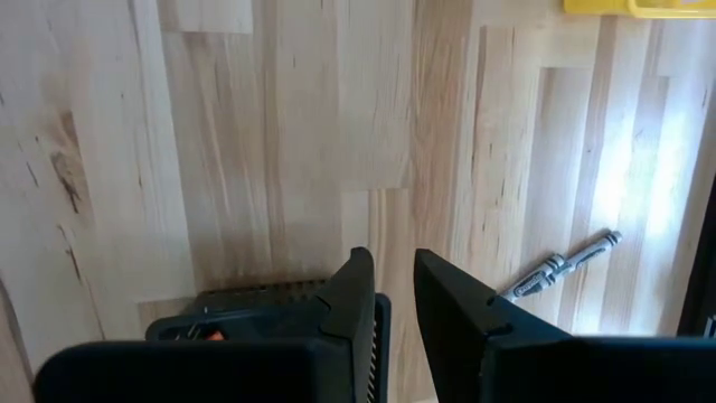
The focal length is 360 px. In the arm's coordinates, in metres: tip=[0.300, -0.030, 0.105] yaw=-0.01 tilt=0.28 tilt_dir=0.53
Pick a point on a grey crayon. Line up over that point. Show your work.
Grey crayon: at (556, 263)
Spot straight below the gripper: (336, 191)
Offset right in the image ≈ 0.168 m
Offset up in the image ≈ -0.062 m
Image right, in the arm's axes = (cos(yaw), sin(yaw)) = (cos(-0.01), sin(-0.01)) = (1.000, -0.010)
Image up, in the arm's axes = (-sin(yaw), cos(yaw)) = (0.010, 1.000)
Move = offset right × image right + offset up × image up = 0.168 × (1.000, -0.010) + (-0.062) × (0.010, 1.000) = (0.167, -0.064) m
Target = tip + move = (0.300, -0.030) + (0.167, -0.064) = (0.467, -0.094) m
Distance to move = √(0.167² + (-0.064)²) = 0.179 m
Lined up before the move (within 0.02 m)? 0.179 ≥ 0.02, so no
